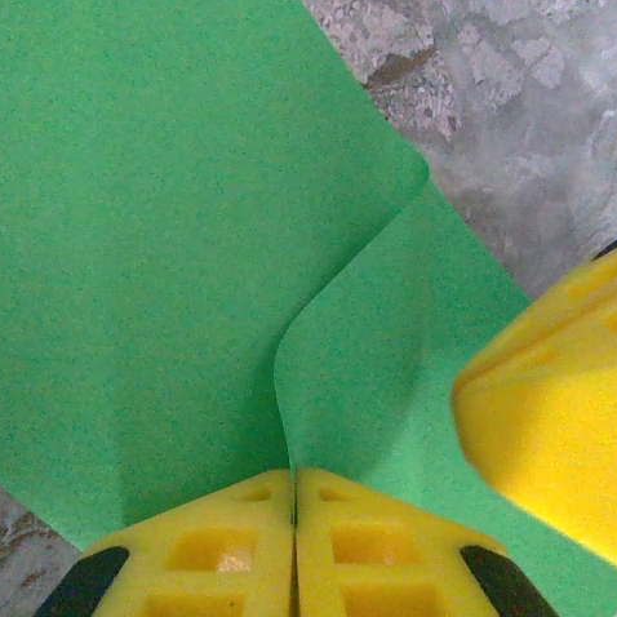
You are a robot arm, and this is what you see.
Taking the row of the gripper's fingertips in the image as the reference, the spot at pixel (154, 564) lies below it.
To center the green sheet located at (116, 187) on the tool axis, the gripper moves 1.1 inches to the left and 2.1 inches up.
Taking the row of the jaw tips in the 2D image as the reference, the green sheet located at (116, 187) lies above it.
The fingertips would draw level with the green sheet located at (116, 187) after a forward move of 0.5 inches.
